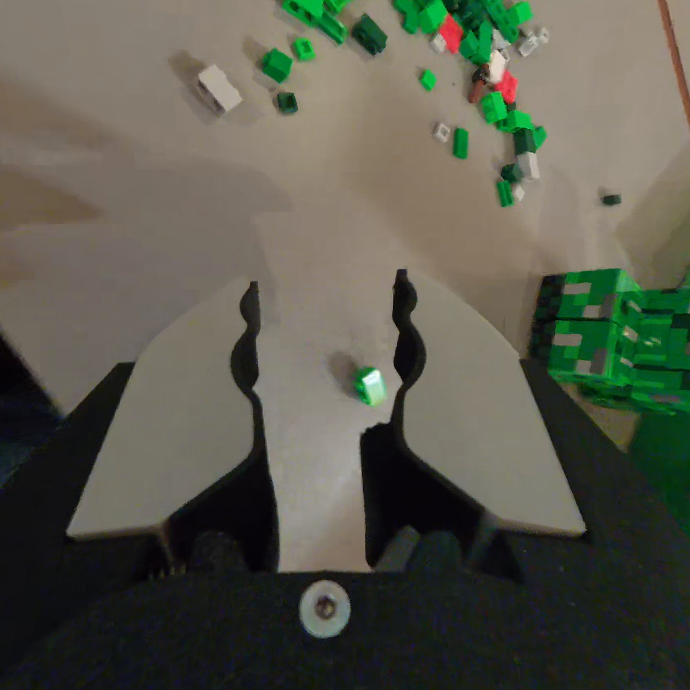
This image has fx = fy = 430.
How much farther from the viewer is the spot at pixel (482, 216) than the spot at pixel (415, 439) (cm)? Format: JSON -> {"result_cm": 18.5}
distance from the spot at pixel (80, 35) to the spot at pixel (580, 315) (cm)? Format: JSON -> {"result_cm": 28.4}
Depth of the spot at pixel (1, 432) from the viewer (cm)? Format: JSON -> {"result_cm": 27.6}
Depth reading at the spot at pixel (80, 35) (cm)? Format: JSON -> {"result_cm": 14.1}
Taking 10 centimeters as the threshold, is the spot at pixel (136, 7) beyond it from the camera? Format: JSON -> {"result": true}
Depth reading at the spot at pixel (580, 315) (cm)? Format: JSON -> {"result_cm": 26.8}
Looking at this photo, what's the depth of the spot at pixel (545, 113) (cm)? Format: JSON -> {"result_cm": 29.5}
